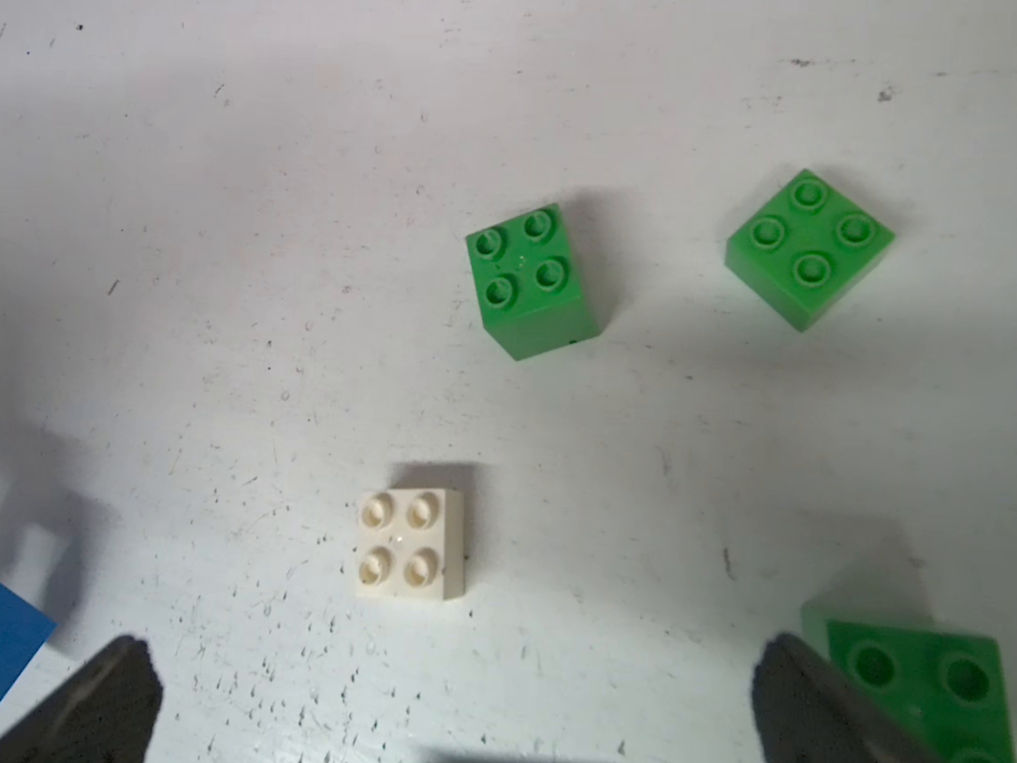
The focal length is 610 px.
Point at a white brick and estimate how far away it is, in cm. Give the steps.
Pixel: (411, 545)
Edge pixels: (360, 544), (463, 544)
Span in the image = 463 - 360 = 103 px
Real span ≈ 3.4 cm
Depth = focal length * real span / span in the image = 610 * 3.4 / 103 = 20.1 cm
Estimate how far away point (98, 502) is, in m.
0.273
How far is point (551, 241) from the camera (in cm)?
19.2
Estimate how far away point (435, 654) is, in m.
0.205
